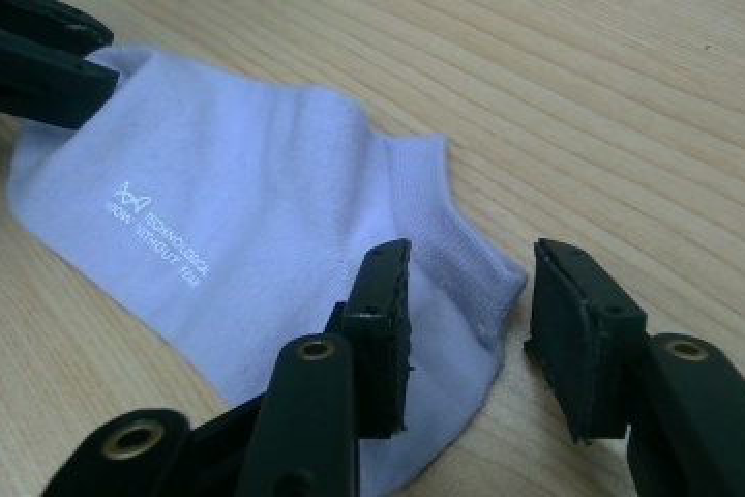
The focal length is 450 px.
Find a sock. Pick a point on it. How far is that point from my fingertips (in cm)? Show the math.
Where the fingertips would meet: at (469, 274), depth ≈ 11.2 cm
Sock: at (216, 199), depth ≈ 13.0 cm
Forward = object depth − fingertip depth = 13.0 − 11.2 = 1.8 cm
Right of the fingertips ≈ -7.2 cm
Down from the fingertips ≈ -2.0 cm
Distance = √(forward² + right² + down²) = √(1.8² + (-7.2)² + (-2.0)²) = 7.7 cm
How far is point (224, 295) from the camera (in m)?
0.12
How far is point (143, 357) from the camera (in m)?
0.12
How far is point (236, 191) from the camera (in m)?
0.13
